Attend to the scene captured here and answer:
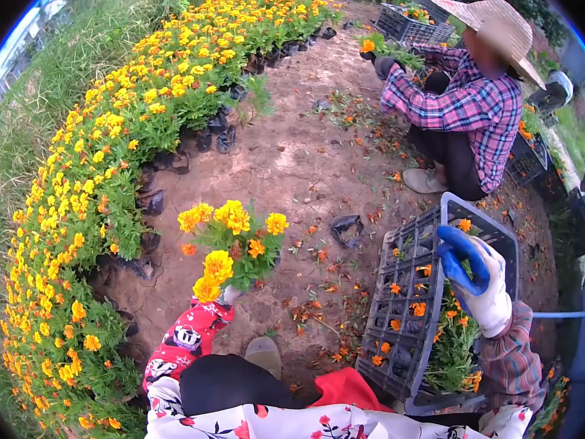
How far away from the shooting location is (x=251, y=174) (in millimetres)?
699

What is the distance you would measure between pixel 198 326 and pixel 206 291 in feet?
0.51

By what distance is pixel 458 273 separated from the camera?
202mm

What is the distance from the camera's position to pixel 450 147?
568 millimetres

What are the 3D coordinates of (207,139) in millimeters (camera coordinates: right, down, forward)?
(-287, -274, 686)

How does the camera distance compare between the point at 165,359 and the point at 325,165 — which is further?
the point at 325,165

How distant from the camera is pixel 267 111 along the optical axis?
60.8cm

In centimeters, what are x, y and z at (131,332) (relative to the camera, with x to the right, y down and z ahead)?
(-46.4, 31.2, 45.5)

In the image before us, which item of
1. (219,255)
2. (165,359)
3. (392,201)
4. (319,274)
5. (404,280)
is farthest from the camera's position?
(392,201)

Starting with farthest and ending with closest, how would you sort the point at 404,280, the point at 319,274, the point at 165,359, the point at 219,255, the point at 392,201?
1. the point at 392,201
2. the point at 319,274
3. the point at 404,280
4. the point at 165,359
5. the point at 219,255

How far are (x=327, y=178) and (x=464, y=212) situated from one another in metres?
0.43

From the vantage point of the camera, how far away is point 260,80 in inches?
19.60

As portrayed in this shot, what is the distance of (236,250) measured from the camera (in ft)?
0.91

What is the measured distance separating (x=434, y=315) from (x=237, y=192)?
0.60m

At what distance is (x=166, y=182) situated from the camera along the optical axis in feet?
2.26

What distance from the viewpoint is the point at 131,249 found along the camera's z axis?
0.45 meters

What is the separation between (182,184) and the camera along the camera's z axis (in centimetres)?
68.4

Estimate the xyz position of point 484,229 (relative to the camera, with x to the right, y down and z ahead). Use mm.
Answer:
(512, 17, 433)

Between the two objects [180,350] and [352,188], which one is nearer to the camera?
[180,350]

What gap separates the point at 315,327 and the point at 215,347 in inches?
10.83

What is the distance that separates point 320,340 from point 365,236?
13.22 inches

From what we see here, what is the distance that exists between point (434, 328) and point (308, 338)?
334 mm

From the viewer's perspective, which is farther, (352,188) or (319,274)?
(352,188)
